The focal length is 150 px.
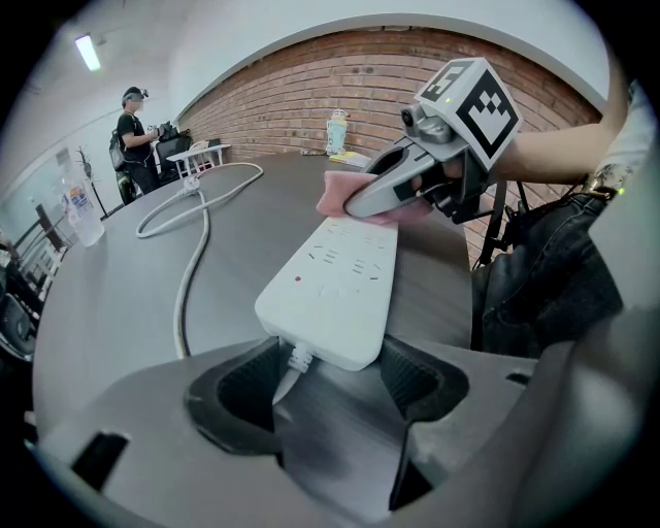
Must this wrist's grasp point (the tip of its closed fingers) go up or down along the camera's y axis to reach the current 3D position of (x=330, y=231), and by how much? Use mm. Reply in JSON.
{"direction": "up", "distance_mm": 84}

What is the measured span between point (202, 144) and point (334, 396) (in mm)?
2337

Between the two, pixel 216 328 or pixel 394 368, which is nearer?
pixel 394 368

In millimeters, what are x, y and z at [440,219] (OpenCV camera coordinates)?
(238, -91, 289)

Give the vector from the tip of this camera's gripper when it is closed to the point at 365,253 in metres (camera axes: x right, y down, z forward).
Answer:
(0.024, -0.061, 0.027)

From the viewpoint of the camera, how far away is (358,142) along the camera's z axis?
67.4cm

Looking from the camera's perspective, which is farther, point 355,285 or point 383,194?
point 383,194

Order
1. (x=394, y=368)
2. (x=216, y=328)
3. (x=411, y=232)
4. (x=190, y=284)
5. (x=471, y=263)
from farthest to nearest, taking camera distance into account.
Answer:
(x=471, y=263) > (x=411, y=232) > (x=190, y=284) > (x=216, y=328) > (x=394, y=368)

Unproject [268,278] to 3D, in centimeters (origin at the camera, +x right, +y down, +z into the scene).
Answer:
(-5.9, 1.7, 14.3)

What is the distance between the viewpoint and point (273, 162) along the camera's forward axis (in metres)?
0.510

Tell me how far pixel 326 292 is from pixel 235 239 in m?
0.148

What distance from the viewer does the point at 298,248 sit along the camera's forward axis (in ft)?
0.586

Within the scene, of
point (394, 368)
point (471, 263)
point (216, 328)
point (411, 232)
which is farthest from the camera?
point (471, 263)

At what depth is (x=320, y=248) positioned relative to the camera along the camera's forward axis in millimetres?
136

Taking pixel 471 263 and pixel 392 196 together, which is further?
pixel 471 263

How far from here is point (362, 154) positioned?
0.696m

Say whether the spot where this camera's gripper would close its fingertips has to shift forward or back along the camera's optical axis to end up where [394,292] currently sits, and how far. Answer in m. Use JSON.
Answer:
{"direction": "forward", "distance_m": 0.037}

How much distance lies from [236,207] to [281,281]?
21.4cm

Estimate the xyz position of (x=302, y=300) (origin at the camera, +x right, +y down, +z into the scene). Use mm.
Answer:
(-18, 25, 98)

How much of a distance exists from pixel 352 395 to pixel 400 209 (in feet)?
0.612

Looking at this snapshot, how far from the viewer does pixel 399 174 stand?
122 millimetres

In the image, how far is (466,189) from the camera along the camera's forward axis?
10.3 cm

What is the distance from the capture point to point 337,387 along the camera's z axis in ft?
0.283

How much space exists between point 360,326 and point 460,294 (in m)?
0.147

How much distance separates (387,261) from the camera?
0.436 ft

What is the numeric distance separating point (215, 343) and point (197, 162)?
7.024 feet

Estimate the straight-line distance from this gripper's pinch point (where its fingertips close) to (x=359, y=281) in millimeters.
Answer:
41
